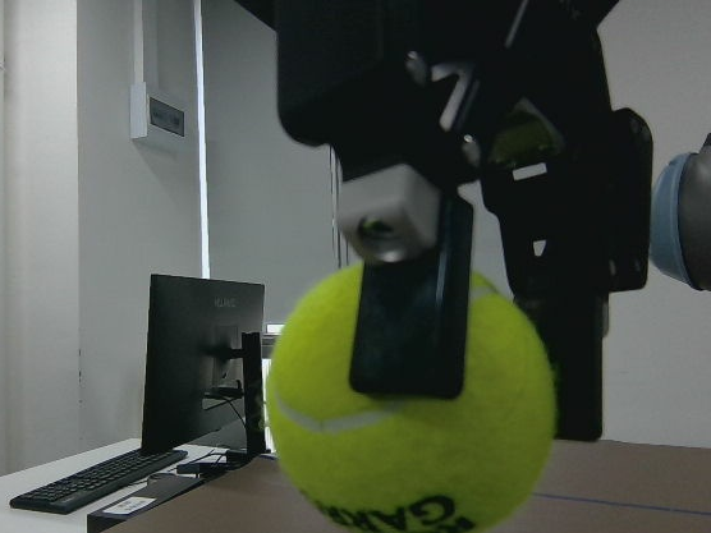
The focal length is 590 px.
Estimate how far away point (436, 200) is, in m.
0.114
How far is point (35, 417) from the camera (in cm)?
239.1
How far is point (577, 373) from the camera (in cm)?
17.3
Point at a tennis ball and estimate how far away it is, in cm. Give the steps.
Pixel: (417, 472)
Endpoints: (267, 396), (554, 421)
Apparent span = √((554 - 267)² + (421 - 396)²) = 288 px
Actual span ≈ 6.2 cm
Distance from the camera = focal length · actual span / apparent span = 590 · 6.2 / 288 = 12.7 cm
